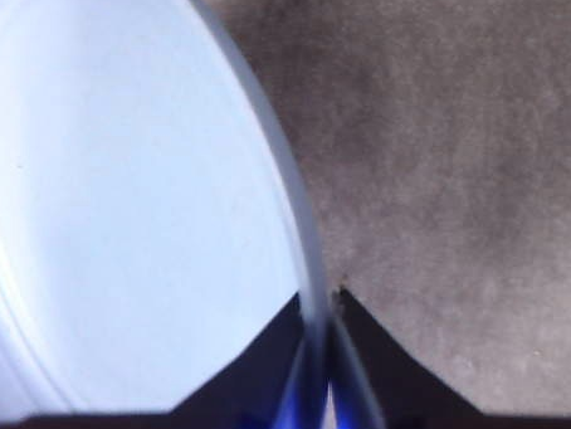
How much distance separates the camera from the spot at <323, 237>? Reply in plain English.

Looks like 10.6 inches.

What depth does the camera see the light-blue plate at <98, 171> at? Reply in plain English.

7.4 inches from the camera.

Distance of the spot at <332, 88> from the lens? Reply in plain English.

Somewhere near 10.5 inches.

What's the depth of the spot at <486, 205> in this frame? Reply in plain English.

The camera is 9.0 inches from the spot at <486, 205>.

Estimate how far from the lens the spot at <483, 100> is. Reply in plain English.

Depth: 9.0 inches.

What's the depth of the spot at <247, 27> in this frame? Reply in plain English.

I'd estimate 11.6 inches.

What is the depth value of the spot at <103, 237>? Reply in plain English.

Estimated at 7.7 inches.

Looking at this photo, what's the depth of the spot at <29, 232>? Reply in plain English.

The depth is 8.6 inches.

